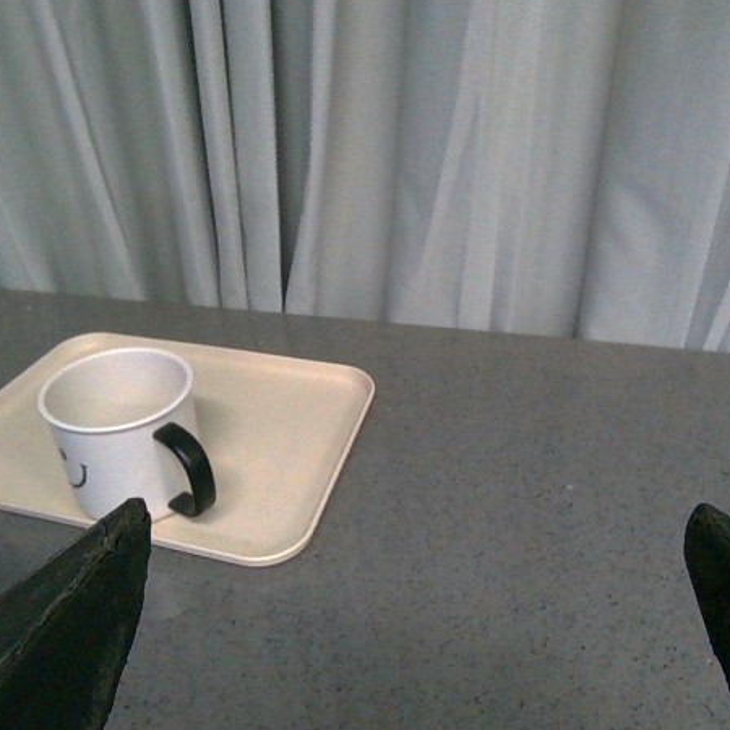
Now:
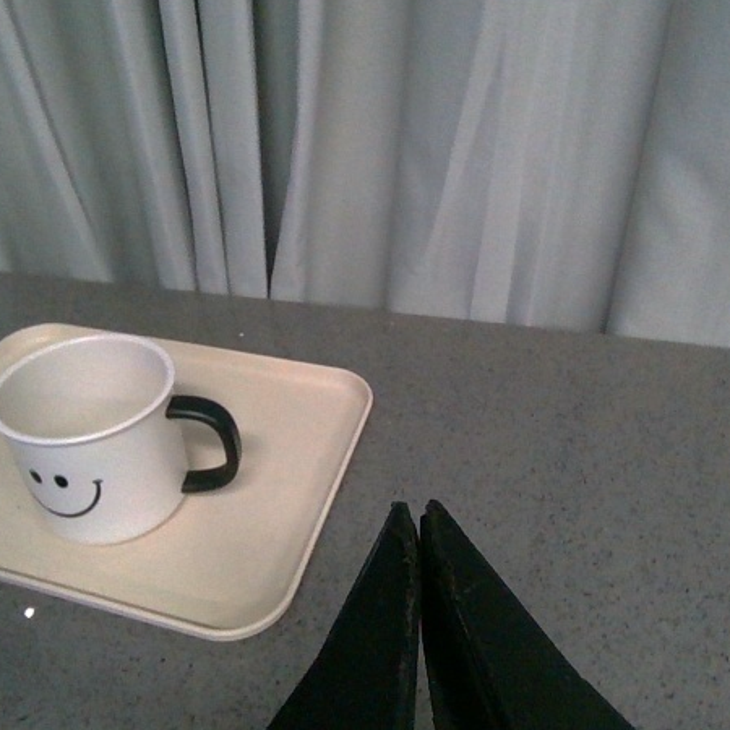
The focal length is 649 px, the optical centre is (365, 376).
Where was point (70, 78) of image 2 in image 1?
[117, 126]
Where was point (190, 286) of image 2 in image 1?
[215, 302]
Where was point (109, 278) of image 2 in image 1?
[144, 296]
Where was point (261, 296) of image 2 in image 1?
[277, 310]
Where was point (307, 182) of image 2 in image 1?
[317, 211]
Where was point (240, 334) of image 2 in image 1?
[259, 342]
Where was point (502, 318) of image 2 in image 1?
[485, 326]
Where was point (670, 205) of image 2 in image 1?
[621, 225]
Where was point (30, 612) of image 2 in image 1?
hidden
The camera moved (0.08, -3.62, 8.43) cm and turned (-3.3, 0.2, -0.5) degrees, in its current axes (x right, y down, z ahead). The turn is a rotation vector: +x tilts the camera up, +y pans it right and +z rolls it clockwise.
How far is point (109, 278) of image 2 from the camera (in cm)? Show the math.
In image 1: (144, 296)
Lens distortion: small
With the camera's turn undone = (144, 296) rotated by (3.3, -0.2, 0.5) degrees = (140, 256)
Parallax in x = 140 - 109 = 31 px
Pixels from centre = 140 - 365 = -225 px
Depth = (focal length * move right - pixels from centre * move ahead) / parallax = (649 * 0.08 - (-225) * 8.43) / 31 = (51.92 - (-1896.75)) / 31 = 1948.67 / 31 = 62.9 cm
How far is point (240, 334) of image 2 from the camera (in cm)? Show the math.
In image 1: (259, 342)
Lens distortion: small
With the camera's turn undone = (259, 342) rotated by (3.3, -0.2, 0.5) degrees = (257, 303)
Parallax in y = 303 - 334 = -31 px
Pixels from centre = 303 - 376 = -73 px
Depth = (focal length * move down - pixels from centre * move ahead) / parallax = (649 * (-3.62) - (-73) * 8.43) / (-31) = (-2349.38 - (-615.39)) / (-31) = -1733.99 / (-31) = 55.9 cm
